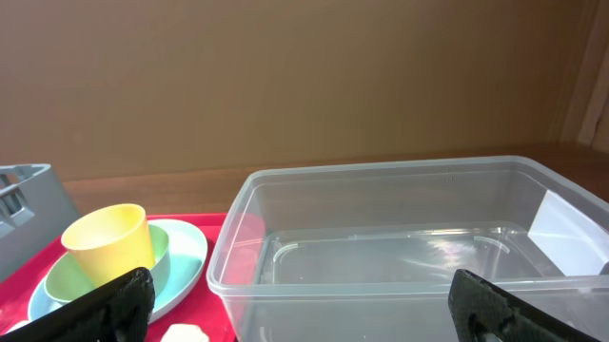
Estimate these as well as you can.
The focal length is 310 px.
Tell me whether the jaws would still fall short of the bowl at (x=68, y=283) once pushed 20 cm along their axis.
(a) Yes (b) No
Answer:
(b) No
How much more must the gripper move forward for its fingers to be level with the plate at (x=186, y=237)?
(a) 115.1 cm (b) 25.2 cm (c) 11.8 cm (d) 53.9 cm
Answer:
(b) 25.2 cm
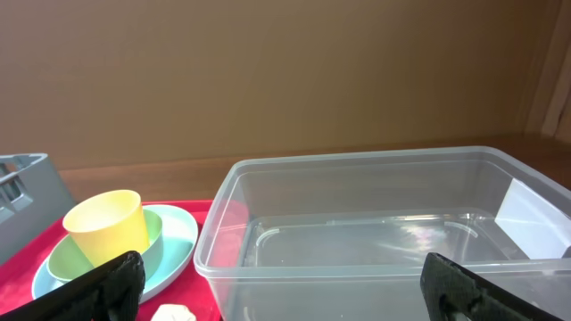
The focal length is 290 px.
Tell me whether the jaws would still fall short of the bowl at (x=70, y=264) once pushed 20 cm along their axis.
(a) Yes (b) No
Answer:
(b) No
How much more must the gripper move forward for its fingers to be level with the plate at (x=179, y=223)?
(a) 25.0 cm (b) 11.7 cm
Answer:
(a) 25.0 cm
